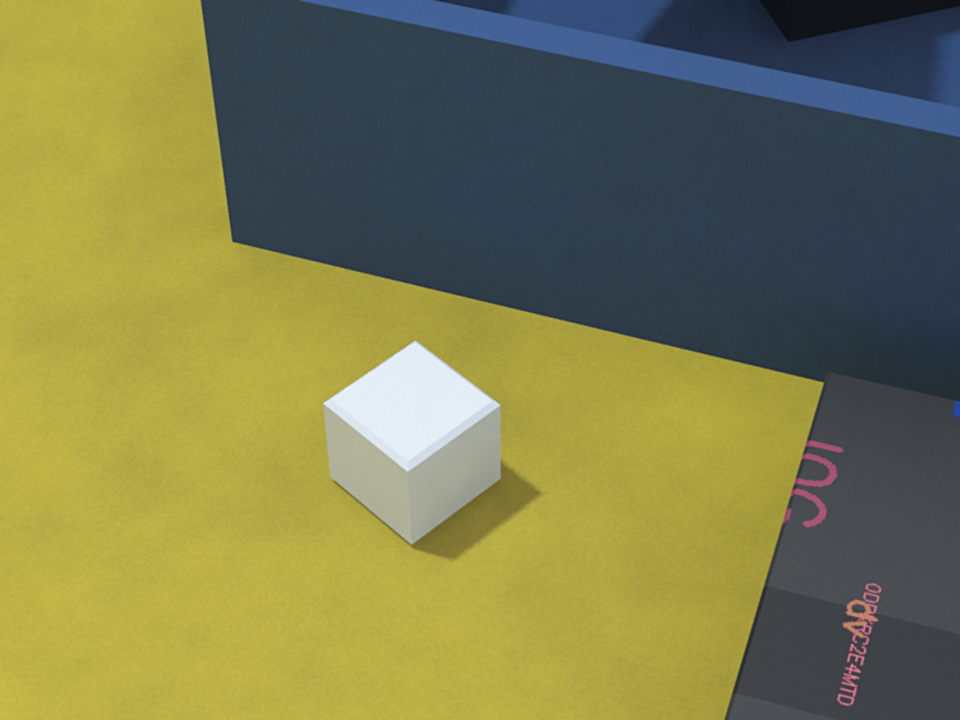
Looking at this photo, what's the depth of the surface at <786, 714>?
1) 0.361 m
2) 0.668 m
1
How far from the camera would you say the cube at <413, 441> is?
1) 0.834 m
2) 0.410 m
2
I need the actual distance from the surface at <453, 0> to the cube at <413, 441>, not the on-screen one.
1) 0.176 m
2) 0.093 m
1
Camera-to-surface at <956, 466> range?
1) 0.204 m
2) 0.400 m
2
